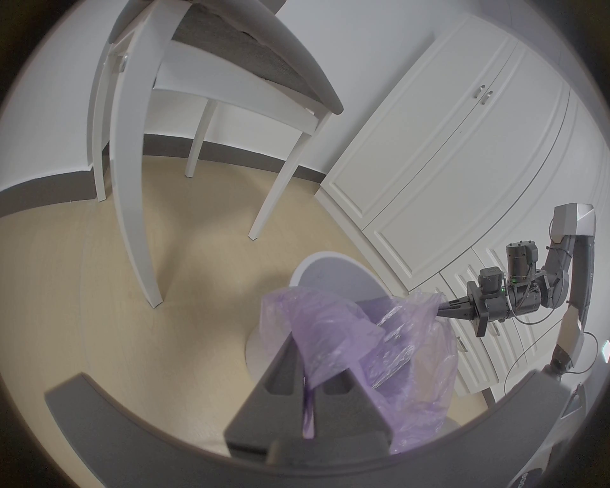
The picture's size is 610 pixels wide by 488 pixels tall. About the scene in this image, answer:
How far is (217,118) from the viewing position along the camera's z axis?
21.04 inches

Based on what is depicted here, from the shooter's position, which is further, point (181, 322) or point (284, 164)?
point (284, 164)

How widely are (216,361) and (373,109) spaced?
149.4 cm

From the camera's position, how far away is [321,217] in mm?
902

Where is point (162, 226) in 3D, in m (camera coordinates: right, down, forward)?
(-0.384, -0.047, 0.353)

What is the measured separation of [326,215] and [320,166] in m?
0.459

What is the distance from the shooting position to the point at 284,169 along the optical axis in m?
0.379

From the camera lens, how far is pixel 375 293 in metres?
0.288

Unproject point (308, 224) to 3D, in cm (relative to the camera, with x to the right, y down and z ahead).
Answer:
(1.2, -9.1, 76.9)

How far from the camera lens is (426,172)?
598 millimetres

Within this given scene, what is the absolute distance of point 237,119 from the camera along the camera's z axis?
1.943 ft

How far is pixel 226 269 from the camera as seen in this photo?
39.5 cm

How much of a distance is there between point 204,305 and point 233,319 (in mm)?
73

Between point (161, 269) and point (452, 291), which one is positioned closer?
point (161, 269)

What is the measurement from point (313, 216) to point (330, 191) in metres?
0.219

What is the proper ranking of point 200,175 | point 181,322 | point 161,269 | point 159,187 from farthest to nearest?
1. point 200,175
2. point 159,187
3. point 161,269
4. point 181,322

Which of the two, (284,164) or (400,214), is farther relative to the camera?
(400,214)

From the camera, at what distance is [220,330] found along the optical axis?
0.963 ft

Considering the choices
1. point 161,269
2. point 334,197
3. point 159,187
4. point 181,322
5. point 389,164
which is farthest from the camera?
point 334,197

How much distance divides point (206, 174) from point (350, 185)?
2.333 feet

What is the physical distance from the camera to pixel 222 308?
0.328 metres

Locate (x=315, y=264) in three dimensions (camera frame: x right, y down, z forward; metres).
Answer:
(0.014, 0.030, 0.235)

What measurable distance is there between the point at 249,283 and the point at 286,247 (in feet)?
0.694
